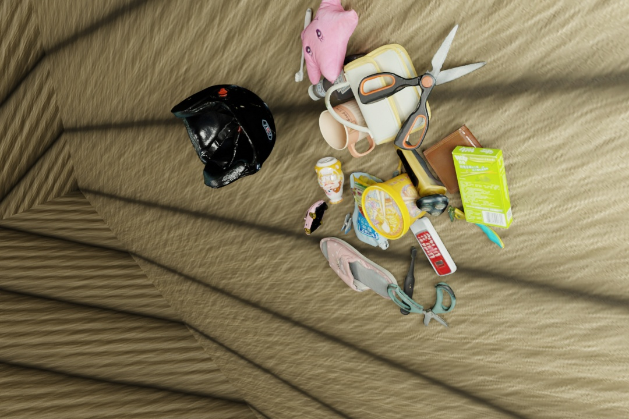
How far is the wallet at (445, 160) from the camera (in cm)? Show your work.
Edge pixels: (436, 174), (481, 144)
True span ≈ 9.9 cm
Span in the image = √((481 - 436)² + (174 - 144)²) = 54 px
Focal length ≈ 530 px
Distance from the camera = focal length × true span / span in the image = 530 × 9.9 / 54 = 97.2 cm
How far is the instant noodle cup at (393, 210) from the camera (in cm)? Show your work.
Edge pixels: (375, 183), (403, 235)
True span ≈ 12.2 cm
Span in the image = √((403 - 375)² + (235 - 183)²) = 59 px
Distance from the camera = focal length × true span / span in the image = 530 × 12.2 / 59 = 109.6 cm
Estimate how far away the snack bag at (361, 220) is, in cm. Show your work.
Edge pixels: (365, 172), (374, 246)
True span ≈ 17.3 cm
Span in the image = √((374 - 365)² + (246 - 172)²) = 75 px
Distance from the camera = focal length × true span / span in the image = 530 × 17.3 / 75 = 122.3 cm
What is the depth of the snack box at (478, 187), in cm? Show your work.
Edge pixels: (476, 147), (489, 225)
True span ≈ 14.1 cm
Span in the image = √((489 - 476)² + (225 - 147)²) = 79 px
Distance from the camera = focal length × true span / span in the image = 530 × 14.1 / 79 = 94.6 cm
